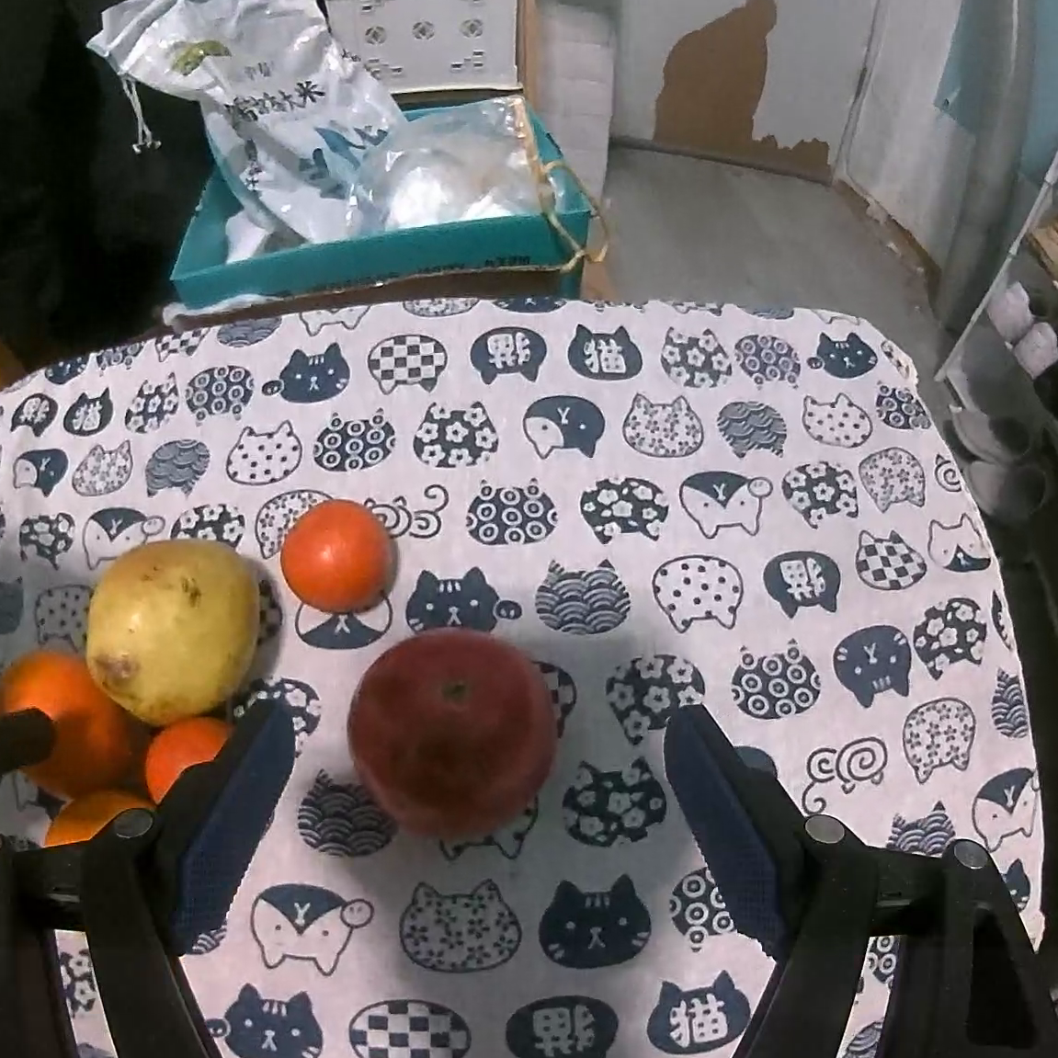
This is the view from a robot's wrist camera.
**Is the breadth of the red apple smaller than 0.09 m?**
Yes.

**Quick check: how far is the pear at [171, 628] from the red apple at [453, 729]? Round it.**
Roughly 0.10 m.

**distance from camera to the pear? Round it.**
Looks like 0.18 m.

